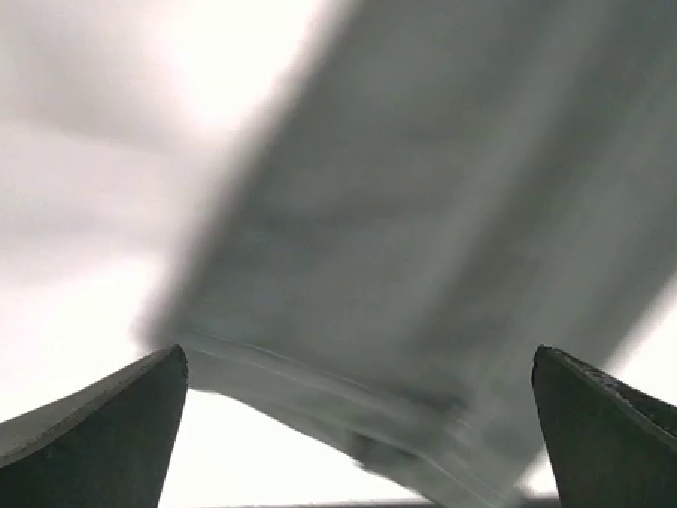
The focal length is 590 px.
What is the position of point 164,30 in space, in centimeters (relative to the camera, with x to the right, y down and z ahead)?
(-5.1, -6.6, 17.7)

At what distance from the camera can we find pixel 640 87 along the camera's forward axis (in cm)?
23.1

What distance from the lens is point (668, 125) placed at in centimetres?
24.1

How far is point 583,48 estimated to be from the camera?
21.9 cm

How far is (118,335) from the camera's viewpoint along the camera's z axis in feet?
0.66

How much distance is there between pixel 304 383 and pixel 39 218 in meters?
0.11

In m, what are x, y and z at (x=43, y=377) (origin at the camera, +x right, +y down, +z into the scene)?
(-0.100, 0.042, 0.198)

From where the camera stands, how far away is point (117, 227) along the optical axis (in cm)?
19.0

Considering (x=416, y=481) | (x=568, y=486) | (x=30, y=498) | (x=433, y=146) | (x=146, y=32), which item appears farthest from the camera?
(x=416, y=481)

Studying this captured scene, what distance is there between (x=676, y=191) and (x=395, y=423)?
162 millimetres

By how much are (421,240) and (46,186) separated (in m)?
0.13

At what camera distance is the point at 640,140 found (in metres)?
0.24

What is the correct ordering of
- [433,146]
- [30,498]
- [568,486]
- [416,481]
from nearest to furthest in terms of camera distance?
[30,498], [568,486], [433,146], [416,481]

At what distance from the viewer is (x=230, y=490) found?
0.24m

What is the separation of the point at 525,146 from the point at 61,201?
16.5cm

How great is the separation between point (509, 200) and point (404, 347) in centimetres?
7.3

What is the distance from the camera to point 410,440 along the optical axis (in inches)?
10.07

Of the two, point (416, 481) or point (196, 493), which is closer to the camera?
point (196, 493)

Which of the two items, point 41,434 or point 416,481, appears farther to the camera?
point 416,481

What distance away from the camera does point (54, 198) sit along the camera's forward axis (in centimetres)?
18.2

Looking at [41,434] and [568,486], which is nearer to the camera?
[41,434]

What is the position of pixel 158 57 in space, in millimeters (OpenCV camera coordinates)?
(-53, -58, 179)

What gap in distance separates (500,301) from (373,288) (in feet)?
0.19
